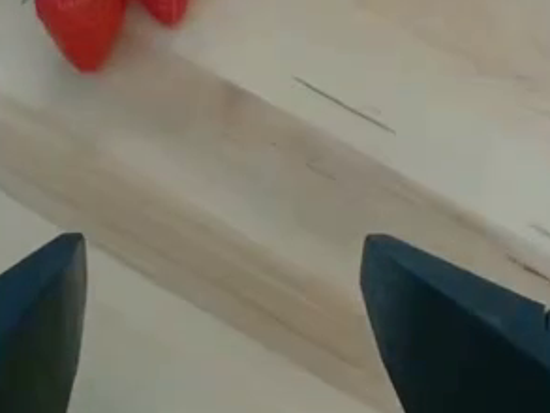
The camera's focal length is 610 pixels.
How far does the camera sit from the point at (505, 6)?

21.0 cm

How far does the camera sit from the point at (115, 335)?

21.3 cm

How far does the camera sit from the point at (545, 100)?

20.7 cm

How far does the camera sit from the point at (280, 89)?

21.4 cm

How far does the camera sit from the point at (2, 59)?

22.2 cm

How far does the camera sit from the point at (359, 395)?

20.7 cm

